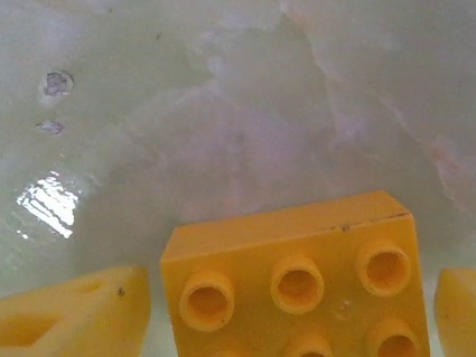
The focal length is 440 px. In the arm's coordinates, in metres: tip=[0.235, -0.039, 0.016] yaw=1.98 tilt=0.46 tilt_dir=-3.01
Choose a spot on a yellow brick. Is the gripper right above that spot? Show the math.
Yellow brick: at (276, 313)
Going straight down, the gripper lands at: (291, 261)
Gap right in the image: about -0.005 m
Gap up in the image: about -0.004 m
Image right, in the arm's axes = (cos(yaw), sin(yaw)) = (cos(1.98), sin(1.98)) = (-0.398, 0.917)
Image up, in the arm's axes = (-sin(yaw), cos(yaw)) = (-0.917, -0.398)
Move = gap right * image right + gap up * image up = -0.005 * (-0.398, 0.917) + (-0.004) * (-0.917, -0.398) = (0.006, -0.003) m
Goal = tip + move = (0.235, -0.039) + (0.006, -0.003) = (0.241, -0.042) m
Distance to move = sqrt(0.006^2 + (-0.003)^2) = 0.007 m
Lined up (within 0.02 m)? 0.007 < 0.02, so yes
